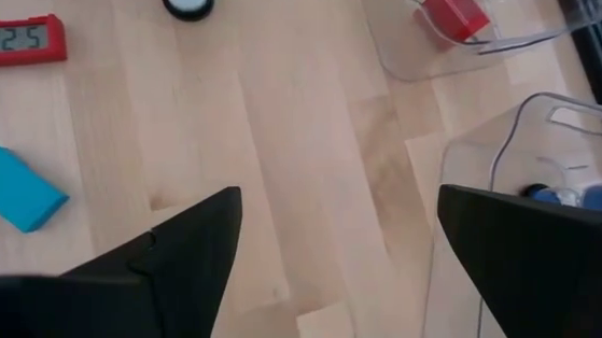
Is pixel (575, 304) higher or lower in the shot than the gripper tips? Lower.
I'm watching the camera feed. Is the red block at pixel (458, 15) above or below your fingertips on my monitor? Above.
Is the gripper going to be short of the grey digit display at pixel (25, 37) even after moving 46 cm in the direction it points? Nope.
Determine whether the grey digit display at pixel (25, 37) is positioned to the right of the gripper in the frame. Nope.
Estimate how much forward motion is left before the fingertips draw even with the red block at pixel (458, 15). 9.6 in.
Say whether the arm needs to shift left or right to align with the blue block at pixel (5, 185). Left.
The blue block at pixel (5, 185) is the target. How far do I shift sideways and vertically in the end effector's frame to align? Left 9.3 in, then down 2.5 in.
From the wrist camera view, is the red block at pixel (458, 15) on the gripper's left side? Nope.
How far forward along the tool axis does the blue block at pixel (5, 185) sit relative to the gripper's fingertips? 5.2 in.
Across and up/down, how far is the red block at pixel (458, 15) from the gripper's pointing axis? Right 4.8 in, then up 2.1 in.
